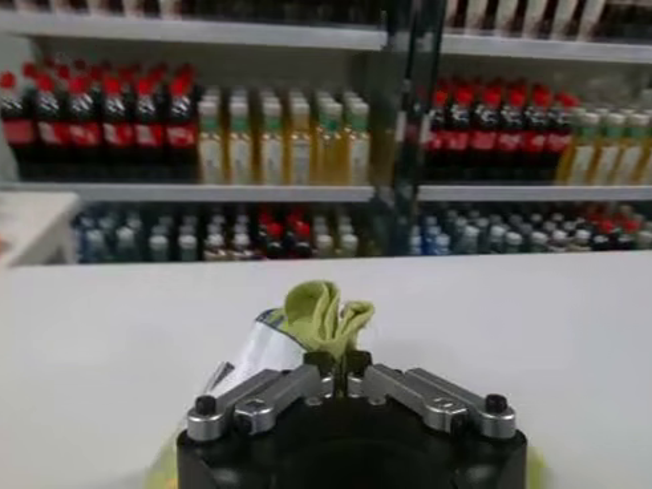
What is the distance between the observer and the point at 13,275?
0.528m

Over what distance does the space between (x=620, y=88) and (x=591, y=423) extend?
1.469 meters

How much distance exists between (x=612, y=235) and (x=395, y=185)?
2.395 feet

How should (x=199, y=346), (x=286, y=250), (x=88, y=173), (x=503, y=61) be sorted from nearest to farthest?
(x=199, y=346)
(x=88, y=173)
(x=286, y=250)
(x=503, y=61)

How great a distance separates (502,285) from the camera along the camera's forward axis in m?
0.595

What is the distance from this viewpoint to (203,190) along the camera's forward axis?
40.86 inches

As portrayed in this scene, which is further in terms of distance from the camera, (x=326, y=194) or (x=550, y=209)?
(x=550, y=209)

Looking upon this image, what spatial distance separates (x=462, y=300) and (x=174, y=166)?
76.2 cm

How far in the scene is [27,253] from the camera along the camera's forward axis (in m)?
0.604

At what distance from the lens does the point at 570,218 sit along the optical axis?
4.549 ft

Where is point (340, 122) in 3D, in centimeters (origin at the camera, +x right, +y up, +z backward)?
(3.5, 29.8, -108.5)

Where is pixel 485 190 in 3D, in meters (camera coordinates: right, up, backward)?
(0.416, 0.140, -1.163)

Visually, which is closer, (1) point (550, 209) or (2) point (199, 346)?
(2) point (199, 346)

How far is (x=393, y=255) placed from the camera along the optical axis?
1.109 meters

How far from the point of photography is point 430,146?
111.7 cm

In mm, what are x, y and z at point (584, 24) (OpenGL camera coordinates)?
(622, 528, -1077)

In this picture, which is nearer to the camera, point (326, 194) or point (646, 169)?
point (326, 194)

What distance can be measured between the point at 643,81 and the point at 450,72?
675 mm

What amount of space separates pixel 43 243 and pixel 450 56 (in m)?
1.172

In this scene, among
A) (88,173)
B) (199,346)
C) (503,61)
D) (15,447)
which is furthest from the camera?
(503,61)

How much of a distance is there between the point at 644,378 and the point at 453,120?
0.790m

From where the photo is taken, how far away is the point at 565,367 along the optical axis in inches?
18.09

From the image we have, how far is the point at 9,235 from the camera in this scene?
2.074 feet
